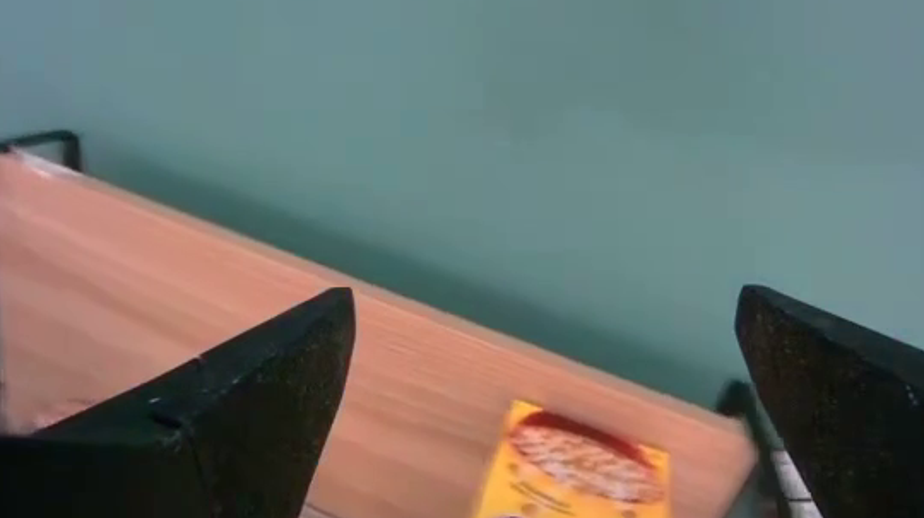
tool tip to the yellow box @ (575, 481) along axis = 8.5 cm.
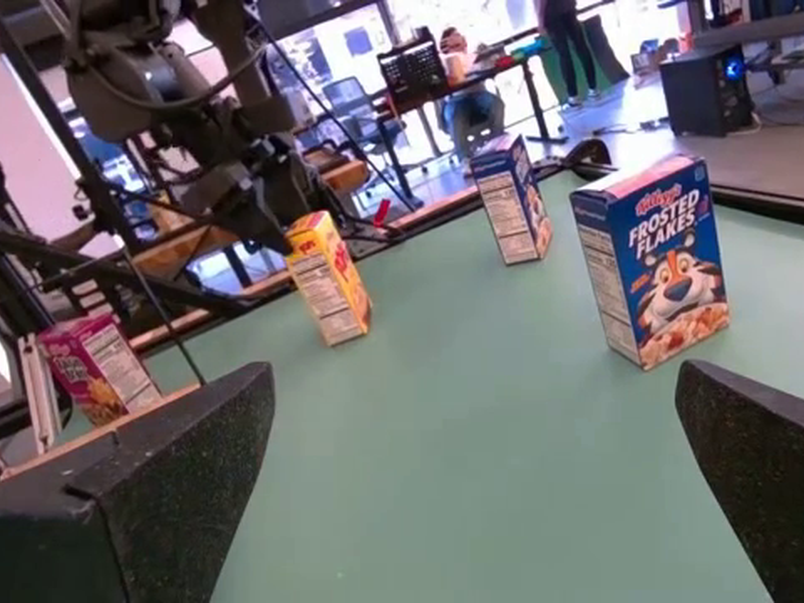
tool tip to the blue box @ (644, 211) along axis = 22.9 cm.
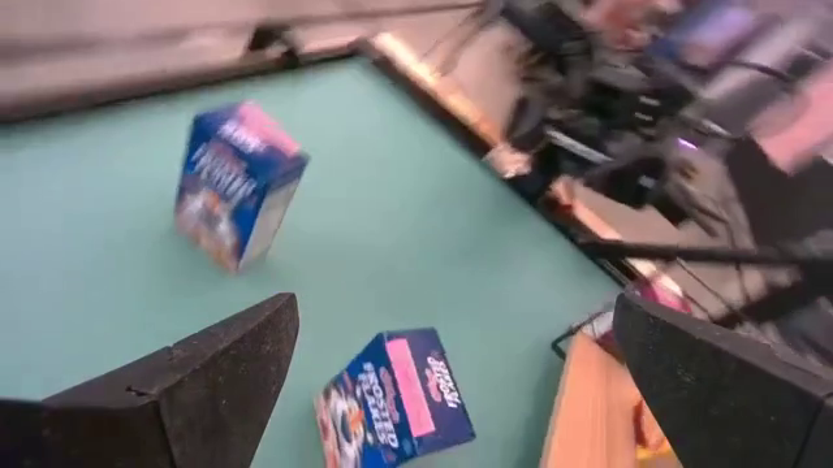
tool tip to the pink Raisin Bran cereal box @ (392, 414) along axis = 9.6 cm.
